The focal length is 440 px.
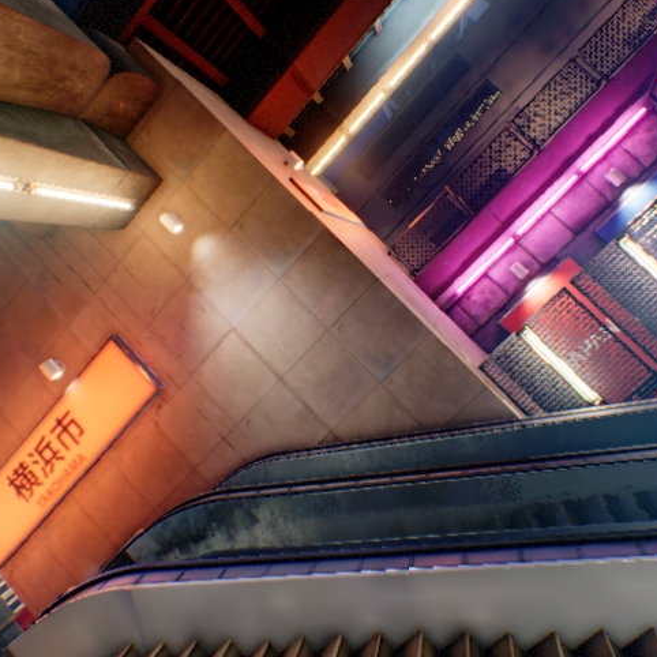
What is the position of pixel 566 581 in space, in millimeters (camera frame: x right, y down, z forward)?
(2268, 2378, 4188)

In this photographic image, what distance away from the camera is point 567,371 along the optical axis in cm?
806

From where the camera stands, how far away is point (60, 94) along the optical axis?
7.95 m

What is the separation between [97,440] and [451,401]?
26.8 ft

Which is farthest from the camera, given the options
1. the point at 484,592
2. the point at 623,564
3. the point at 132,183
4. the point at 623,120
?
the point at 623,120

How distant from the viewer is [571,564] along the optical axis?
13.6ft

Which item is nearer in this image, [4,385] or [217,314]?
[217,314]

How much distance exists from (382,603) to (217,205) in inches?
306

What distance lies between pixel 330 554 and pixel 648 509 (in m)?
4.22

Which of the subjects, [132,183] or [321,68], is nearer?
[132,183]

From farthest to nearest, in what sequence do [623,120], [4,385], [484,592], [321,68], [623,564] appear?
[321,68], [4,385], [623,120], [484,592], [623,564]

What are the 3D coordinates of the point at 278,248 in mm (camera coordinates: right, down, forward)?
(-1019, -1710, 9186)

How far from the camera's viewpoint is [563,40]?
27.3m

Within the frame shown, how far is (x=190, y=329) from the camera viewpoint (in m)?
10.1

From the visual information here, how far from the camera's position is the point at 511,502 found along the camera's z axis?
616 cm

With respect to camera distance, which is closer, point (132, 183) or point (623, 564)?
point (623, 564)

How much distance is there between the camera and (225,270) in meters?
9.60

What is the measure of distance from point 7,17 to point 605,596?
9856 mm

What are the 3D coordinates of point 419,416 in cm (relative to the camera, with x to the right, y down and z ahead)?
(185, 174, 887)

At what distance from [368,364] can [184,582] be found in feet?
15.8

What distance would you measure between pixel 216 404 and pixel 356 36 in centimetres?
1168

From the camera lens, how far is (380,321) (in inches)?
346

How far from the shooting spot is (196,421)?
34.0ft
